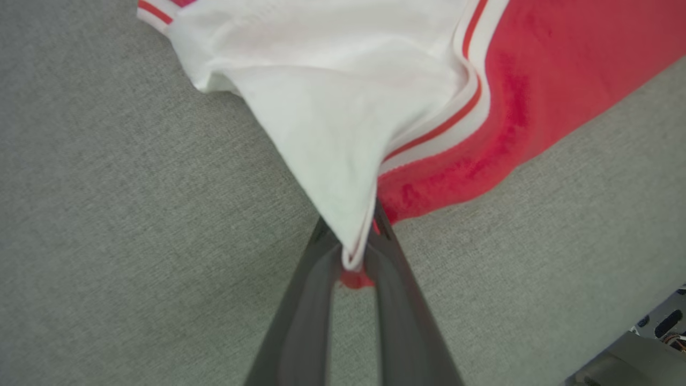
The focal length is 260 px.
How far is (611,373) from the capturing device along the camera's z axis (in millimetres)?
147

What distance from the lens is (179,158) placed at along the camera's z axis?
119 mm

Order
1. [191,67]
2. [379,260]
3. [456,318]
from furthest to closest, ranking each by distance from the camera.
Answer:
[456,318], [191,67], [379,260]

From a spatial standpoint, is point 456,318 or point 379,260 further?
point 456,318

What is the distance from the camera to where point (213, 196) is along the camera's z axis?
4.73 inches

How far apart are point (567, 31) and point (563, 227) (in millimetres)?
99

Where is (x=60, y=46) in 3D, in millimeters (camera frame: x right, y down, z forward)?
(-135, -65, 115)

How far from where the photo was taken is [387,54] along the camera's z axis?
0.377 feet

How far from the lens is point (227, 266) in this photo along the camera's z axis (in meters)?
0.123

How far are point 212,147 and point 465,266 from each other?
0.137 meters

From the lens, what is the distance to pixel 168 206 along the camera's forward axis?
0.119 metres

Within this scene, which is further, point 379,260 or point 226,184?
point 226,184

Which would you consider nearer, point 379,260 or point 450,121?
point 379,260

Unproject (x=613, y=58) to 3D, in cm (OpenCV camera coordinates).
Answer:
(13.5, -6.3, 12.3)

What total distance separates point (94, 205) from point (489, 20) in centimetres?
20.4

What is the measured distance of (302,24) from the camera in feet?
0.363

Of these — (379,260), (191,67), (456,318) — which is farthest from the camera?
(456,318)

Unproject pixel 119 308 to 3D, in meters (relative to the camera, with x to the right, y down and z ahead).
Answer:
(-0.109, 0.061, 0.121)

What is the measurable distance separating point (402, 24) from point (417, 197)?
7.8 centimetres

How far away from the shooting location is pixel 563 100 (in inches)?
4.86

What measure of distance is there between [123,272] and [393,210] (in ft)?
0.434

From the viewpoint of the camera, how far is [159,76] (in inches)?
4.60

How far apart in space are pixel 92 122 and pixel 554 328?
0.873 feet
